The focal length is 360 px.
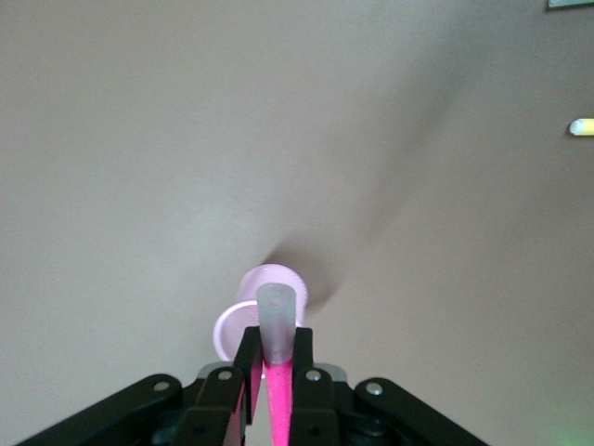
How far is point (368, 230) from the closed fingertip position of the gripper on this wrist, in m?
0.270

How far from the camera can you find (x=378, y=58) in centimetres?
35.8

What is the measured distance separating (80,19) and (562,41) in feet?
1.579

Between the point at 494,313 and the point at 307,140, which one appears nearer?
the point at 307,140

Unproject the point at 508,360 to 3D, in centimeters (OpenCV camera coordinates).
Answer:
(26.2, 16.8, 44.8)

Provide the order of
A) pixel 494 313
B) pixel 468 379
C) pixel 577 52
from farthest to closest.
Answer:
pixel 468 379, pixel 494 313, pixel 577 52

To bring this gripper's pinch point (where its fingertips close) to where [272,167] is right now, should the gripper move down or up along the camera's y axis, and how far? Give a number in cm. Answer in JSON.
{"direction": "up", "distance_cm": 12.8}

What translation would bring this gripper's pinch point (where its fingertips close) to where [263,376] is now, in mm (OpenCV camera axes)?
(-38, 136, 311)

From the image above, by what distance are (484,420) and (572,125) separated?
1.249ft

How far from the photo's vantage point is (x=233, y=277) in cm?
44.5

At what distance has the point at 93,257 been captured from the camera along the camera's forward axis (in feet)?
1.485

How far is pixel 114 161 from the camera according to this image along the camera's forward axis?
41.3 centimetres

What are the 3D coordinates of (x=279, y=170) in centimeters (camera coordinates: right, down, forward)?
(-2.2, -6.3, 40.1)

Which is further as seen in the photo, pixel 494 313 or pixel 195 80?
pixel 494 313

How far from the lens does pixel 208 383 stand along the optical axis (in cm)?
11.5

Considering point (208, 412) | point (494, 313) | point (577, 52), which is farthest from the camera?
point (494, 313)

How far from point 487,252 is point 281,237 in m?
0.237

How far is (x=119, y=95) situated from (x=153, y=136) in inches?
2.17

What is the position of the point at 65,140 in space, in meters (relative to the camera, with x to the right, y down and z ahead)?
(-0.269, -0.099, 0.410)

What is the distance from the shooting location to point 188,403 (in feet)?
0.364

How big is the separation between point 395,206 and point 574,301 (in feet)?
0.794

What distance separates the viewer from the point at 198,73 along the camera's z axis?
37.7cm

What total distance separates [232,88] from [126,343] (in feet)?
1.193

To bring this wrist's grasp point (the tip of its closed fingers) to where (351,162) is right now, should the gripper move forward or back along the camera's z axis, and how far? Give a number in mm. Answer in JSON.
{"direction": "forward", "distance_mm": 227}

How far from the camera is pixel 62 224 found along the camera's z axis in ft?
1.451

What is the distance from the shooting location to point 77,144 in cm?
41.0

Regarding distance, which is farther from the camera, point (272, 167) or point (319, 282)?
point (319, 282)
